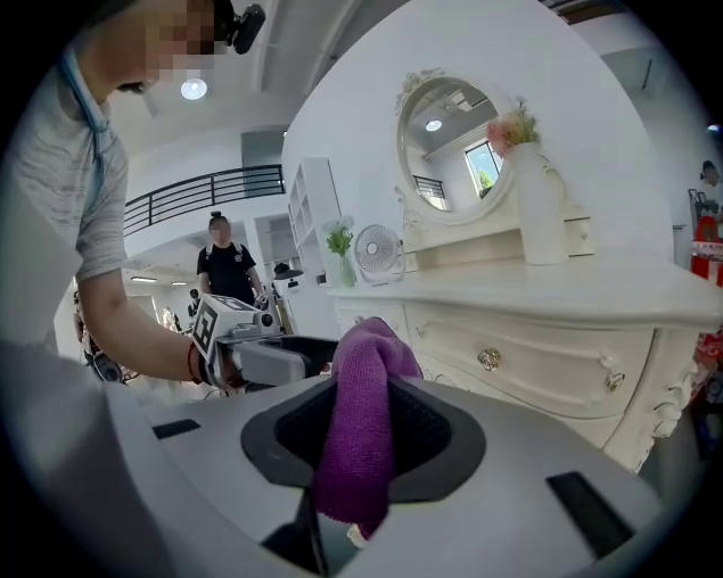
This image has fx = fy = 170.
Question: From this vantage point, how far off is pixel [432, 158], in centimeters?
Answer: Roughly 59cm.

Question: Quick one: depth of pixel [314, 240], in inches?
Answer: The depth is 66in.

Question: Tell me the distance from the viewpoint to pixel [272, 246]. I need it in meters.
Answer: That's 3.30m.

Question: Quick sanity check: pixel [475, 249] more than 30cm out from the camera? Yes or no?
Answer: Yes.

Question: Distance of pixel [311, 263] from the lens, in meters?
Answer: Pixel [311, 263] sits about 1.97m away.

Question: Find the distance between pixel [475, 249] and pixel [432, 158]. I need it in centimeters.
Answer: I'd say 43cm.

